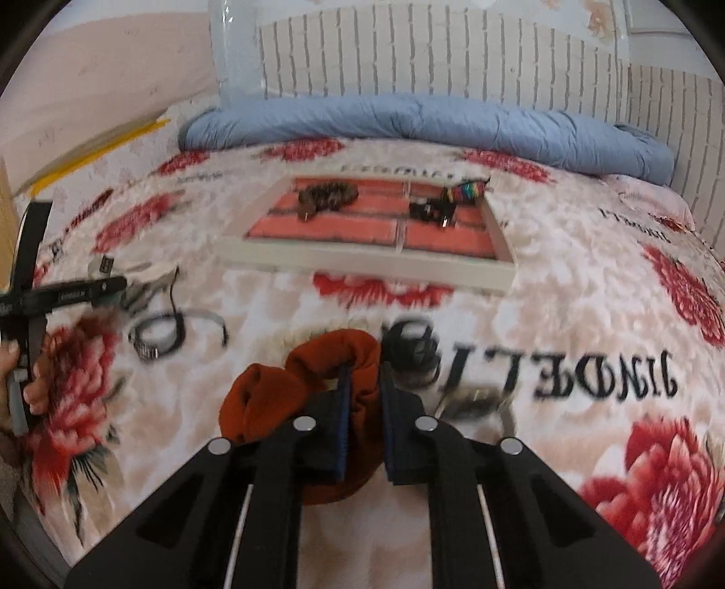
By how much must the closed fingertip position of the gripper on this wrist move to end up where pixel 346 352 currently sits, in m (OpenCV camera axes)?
(-0.009, -0.011, -0.004)

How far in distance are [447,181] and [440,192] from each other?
23mm

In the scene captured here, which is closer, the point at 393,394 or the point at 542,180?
the point at 393,394

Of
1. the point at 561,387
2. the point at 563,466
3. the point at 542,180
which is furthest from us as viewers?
the point at 542,180

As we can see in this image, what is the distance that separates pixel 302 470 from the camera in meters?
0.061

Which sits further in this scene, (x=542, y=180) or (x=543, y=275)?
(x=542, y=180)

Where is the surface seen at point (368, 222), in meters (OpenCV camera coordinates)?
(0.007, -0.100, 0.366)

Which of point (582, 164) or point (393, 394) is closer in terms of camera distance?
point (393, 394)

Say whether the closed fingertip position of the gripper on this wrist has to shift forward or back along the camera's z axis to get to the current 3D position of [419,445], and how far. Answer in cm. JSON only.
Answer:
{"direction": "back", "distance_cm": 6.0}

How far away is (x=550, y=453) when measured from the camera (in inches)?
5.31

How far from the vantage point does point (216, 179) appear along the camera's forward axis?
0.588 meters

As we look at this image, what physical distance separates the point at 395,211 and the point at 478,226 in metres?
0.121

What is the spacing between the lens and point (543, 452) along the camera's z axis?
137 mm

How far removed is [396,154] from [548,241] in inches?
17.71

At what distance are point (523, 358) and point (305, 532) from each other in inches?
8.07

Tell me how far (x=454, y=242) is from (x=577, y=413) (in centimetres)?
24.2

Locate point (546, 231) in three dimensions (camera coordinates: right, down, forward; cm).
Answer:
(27.7, -9.9, 34.8)

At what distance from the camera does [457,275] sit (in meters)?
0.260

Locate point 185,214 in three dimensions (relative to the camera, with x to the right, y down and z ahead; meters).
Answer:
(-0.342, -0.159, 0.439)

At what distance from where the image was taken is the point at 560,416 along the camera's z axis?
156 mm

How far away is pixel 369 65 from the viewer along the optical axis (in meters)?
0.935

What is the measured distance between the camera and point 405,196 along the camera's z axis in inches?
16.97

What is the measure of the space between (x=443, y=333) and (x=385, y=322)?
5.1 centimetres

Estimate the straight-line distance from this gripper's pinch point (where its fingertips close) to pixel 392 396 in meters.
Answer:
0.039

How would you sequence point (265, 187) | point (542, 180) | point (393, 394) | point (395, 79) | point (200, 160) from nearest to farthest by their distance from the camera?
1. point (393, 394)
2. point (265, 187)
3. point (542, 180)
4. point (200, 160)
5. point (395, 79)

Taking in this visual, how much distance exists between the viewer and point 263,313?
25.0cm

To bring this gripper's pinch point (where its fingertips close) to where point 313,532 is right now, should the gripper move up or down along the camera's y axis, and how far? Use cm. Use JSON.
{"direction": "down", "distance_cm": 9.1}
